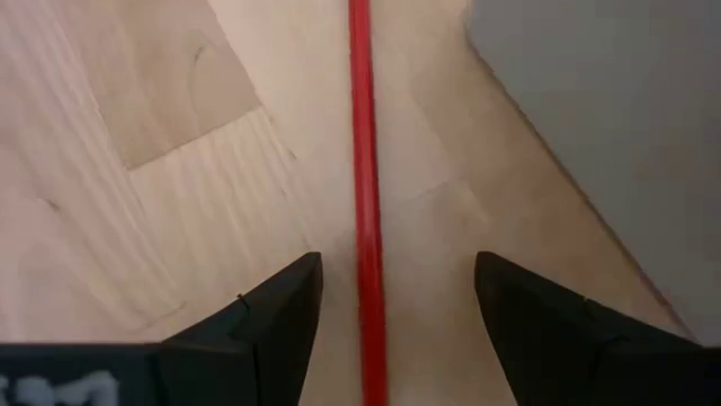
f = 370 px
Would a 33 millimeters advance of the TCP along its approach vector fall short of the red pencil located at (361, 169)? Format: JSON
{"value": false}

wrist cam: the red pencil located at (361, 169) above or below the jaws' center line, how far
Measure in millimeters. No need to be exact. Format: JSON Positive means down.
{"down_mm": -26}

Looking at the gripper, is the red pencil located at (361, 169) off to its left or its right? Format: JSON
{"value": "left"}

